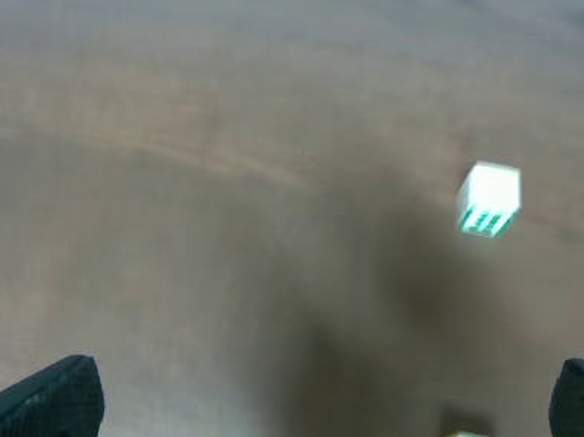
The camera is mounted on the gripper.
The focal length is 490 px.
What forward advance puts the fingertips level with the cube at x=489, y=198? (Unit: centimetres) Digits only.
21.0
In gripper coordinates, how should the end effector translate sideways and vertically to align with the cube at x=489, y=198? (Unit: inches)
right 4.1 and down 2.3
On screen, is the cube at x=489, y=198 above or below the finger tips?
above
